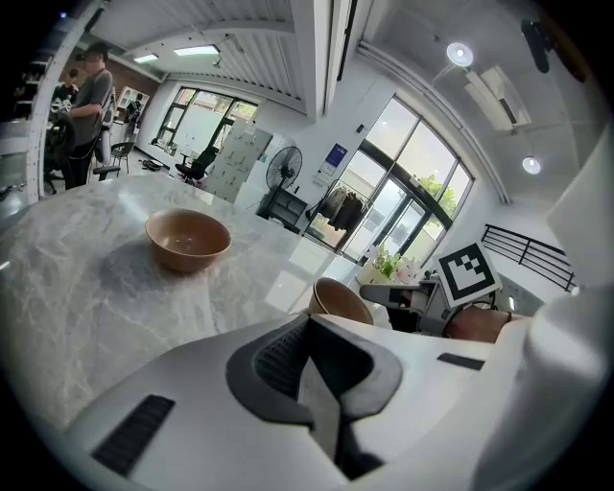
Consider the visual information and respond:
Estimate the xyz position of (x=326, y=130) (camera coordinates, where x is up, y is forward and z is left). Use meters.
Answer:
(2.473, 2.644, -0.422)

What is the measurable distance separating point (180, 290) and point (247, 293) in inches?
3.60

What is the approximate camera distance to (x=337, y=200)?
2.96 meters

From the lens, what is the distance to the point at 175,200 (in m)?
0.28

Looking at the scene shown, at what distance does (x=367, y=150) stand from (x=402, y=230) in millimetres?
2273

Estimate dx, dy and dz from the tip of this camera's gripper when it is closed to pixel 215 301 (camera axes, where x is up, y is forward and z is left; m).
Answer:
(-0.018, 0.048, 0.123)

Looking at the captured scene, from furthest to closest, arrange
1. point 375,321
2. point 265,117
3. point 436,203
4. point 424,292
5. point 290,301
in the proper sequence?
point 436,203, point 265,117, point 375,321, point 290,301, point 424,292

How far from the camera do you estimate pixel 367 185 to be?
10.522 ft

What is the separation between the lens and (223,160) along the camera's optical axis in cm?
250.2

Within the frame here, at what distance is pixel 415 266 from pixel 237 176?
3156mm

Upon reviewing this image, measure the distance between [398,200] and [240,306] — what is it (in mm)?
4162

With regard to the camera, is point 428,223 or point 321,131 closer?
point 321,131

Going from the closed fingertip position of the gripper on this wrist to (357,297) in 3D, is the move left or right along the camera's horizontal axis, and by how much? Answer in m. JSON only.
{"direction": "right", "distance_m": 0.088}

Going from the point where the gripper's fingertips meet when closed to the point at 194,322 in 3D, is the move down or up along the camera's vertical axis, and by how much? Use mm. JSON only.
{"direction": "down", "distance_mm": 29}

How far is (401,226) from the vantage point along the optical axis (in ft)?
11.51

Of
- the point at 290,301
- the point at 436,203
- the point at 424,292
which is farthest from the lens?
the point at 436,203

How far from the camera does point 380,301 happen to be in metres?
0.20

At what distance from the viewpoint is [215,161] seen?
2.51 metres

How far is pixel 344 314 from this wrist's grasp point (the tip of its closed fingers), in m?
0.18

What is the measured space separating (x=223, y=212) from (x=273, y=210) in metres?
2.82

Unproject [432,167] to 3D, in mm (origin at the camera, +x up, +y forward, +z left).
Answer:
(2128, 2941, -3407)

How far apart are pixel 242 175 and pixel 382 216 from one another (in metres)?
3.40

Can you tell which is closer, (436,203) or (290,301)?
(290,301)

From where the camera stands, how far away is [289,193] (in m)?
2.98

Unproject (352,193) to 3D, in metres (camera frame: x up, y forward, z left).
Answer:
(1.114, 2.929, -0.972)

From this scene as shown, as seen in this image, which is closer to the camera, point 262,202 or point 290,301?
point 290,301

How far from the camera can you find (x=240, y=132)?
2.33m
